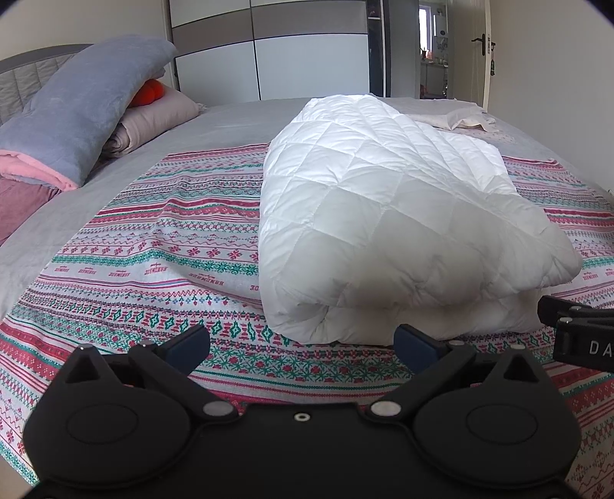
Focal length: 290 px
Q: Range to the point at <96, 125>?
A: About 65.5 centimetres.
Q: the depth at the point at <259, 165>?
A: About 54.6 centimetres.
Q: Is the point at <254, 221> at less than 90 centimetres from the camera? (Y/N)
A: Y.
